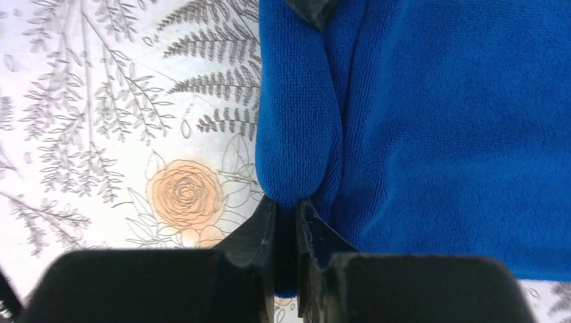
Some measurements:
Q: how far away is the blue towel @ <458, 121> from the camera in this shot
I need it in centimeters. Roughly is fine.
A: Depth: 14 cm.
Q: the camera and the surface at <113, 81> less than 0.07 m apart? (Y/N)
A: N
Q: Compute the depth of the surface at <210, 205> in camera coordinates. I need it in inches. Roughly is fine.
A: 6 in from the camera.
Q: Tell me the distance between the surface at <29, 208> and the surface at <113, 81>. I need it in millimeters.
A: Estimated: 85 mm.
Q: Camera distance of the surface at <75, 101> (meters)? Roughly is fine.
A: I'd estimate 0.15 m.
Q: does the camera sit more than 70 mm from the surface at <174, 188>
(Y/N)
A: Y
